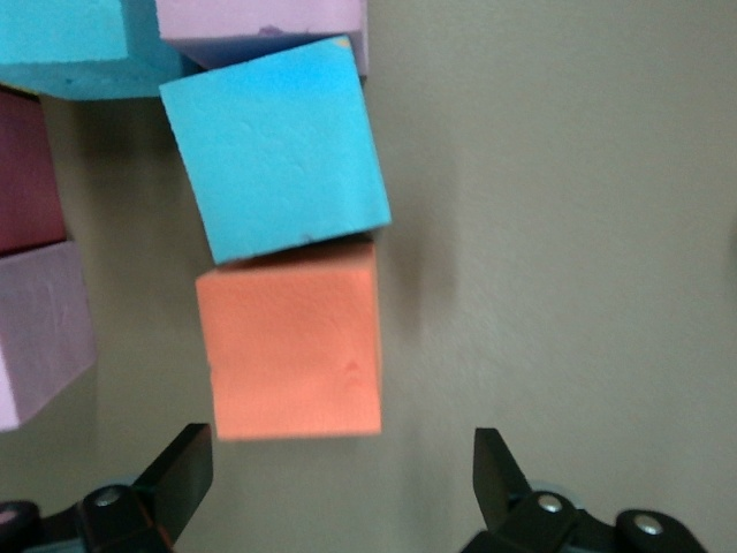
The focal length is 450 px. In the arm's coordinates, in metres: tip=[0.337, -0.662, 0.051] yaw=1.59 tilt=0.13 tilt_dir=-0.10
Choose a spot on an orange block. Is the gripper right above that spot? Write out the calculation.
Orange block: at (290, 317)
Where the gripper would land: (352, 384)
Offset right in the image ≈ -0.014 m
Offset up in the image ≈ 0.054 m
Image right, in the arm's axes = (cos(yaw), sin(yaw)) = (cos(1.59), sin(1.59)) = (-0.019, 1.000)
Image up, in the arm's axes = (-sin(yaw), cos(yaw)) = (-1.000, -0.019)
Move = offset right × image right + offset up × image up = -0.014 × (-0.019, 1.000) + 0.054 × (-1.000, -0.019) = (-0.054, -0.015) m
Target = tip + move = (0.337, -0.662) + (-0.054, -0.015) = (0.283, -0.677) m
Distance to move = √((-0.054)² + (-0.015)²) = 0.056 m
Lined up (within 0.02 m)? 0.056 ≥ 0.02, so no
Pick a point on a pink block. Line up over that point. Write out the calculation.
Pink block: at (221, 33)
Where the gripper would land: (352, 384)
Offset right in the image ≈ -0.032 m
Offset up in the image ≈ 0.141 m
Image right, in the arm's axes = (cos(yaw), sin(yaw)) = (cos(1.59), sin(1.59)) = (-0.019, 1.000)
Image up, in the arm's axes = (-sin(yaw), cos(yaw)) = (-1.000, -0.019)
Move = offset right × image right + offset up × image up = -0.032 × (-0.019, 1.000) + 0.141 × (-1.000, -0.019) = (-0.140, -0.035) m
Target = tip + move = (0.337, -0.662) + (-0.140, -0.035) = (0.197, -0.697) m
Distance to move = √((-0.140)² + (-0.035)²) = 0.144 m
Already lined up (within 0.02 m)? 0.144 ≥ 0.02, so no
